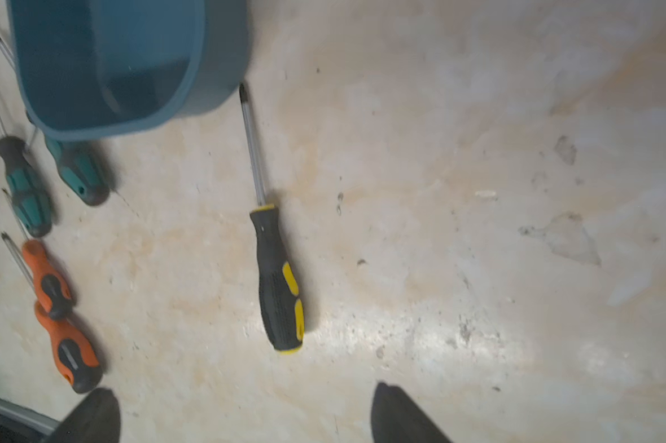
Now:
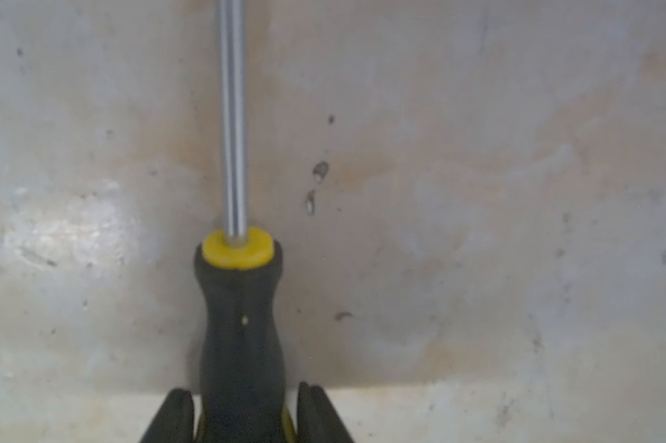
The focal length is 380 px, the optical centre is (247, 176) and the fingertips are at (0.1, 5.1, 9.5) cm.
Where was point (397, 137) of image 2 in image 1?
[366, 182]
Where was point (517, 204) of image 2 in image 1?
[425, 206]
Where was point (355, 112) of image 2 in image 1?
[348, 174]
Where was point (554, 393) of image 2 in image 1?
[492, 318]
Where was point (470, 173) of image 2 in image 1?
[399, 194]
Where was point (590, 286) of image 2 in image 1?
[483, 247]
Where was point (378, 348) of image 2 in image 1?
[382, 280]
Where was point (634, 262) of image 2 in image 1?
[502, 234]
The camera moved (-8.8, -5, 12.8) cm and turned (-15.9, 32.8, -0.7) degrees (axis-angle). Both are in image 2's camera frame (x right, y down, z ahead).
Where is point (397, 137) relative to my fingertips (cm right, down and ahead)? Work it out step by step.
Match in image 1: (366, 182)
Lens distortion: small
Without the rotation = (366, 182) rotated by (15.9, -32.8, 0.7) degrees = (142, 72)
Shift in x = 142 - 397 = -255 px
Pixels from centre = 142 - 247 = -105 px
Depth = (focal length * move right - pixels from centre * move ahead) / shift = (380 * (-8.8) - (-105) * 12.8) / (-255) = (-3344 - (-1344)) / (-255) = -2000 / (-255) = 7.8 cm
Right of the camera = (x - centre x) * depth / focal length = (397 - 247) * 7.8 / 380 = 3.1 cm
Down from the camera = (y - centre y) * depth / focal length = (137 - 176) * 7.8 / 380 = -0.8 cm
From the fingertips = (right, down, depth) - fingertips = (3.1, -0.8, 7.8) - (0.1, 5.1, 9.5) = (3.0, -5.9, -1.7) cm
Would closing now pinch that exact spot? no
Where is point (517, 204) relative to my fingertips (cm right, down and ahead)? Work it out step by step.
Match in image 1: (425, 206)
Lens distortion: small
Without the rotation = (425, 206) rotated by (15.9, -32.8, 0.7) degrees = (196, 99)
Shift in x = 196 - 517 = -321 px
Pixels from centre = 196 - 247 = -51 px
Depth = (focal length * move right - pixels from centre * move ahead) / shift = (380 * (-8.8) - (-51) * 12.8) / (-321) = (-3344 - (-652.8)) / (-321) = -2691.2 / (-321) = 8.4 cm
Right of the camera = (x - centre x) * depth / focal length = (517 - 247) * 8.4 / 380 = 6.0 cm
Down from the camera = (y - centre y) * depth / focal length = (204 - 176) * 8.4 / 380 = 0.6 cm
From the fingertips = (right, down, depth) - fingertips = (6.0, 0.6, 8.4) - (0.1, 5.1, 9.5) = (5.9, -4.5, -1.1) cm
Would closing now pinch that exact spot? no
